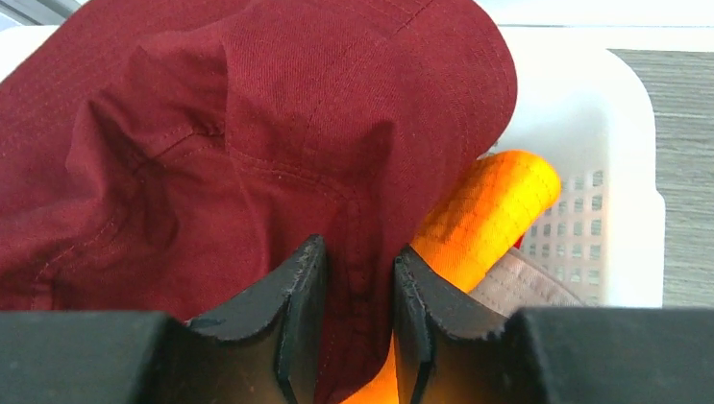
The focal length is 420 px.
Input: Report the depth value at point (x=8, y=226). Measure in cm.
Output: 14.5 centimeters
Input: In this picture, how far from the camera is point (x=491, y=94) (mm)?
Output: 144 millimeters
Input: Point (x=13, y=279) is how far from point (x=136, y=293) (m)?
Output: 0.039 meters
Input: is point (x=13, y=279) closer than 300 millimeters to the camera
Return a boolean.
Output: True
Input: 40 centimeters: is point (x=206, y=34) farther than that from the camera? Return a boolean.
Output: False
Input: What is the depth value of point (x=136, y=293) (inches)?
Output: 6.3 inches
